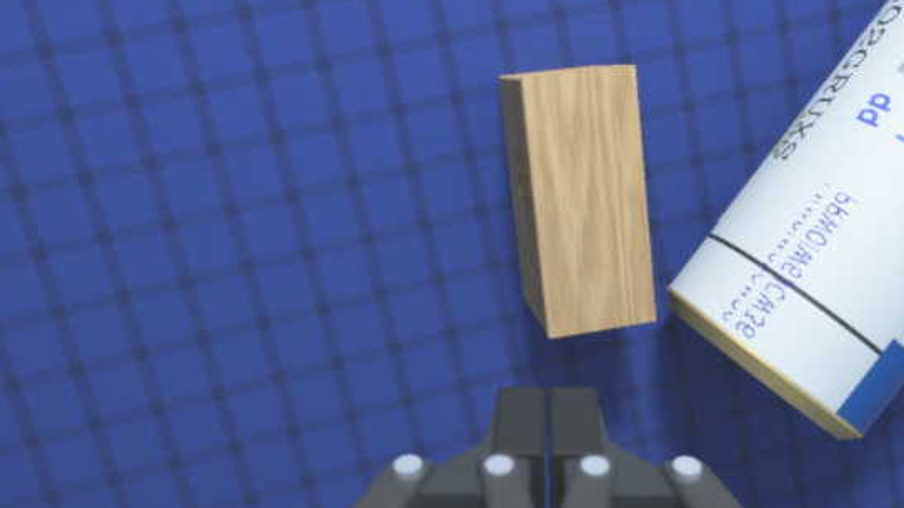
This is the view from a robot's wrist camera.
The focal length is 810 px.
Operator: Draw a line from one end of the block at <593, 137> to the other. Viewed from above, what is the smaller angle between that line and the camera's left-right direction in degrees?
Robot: 83 degrees
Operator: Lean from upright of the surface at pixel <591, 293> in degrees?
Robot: 90 degrees
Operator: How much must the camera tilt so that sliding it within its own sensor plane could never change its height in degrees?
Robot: 14 degrees
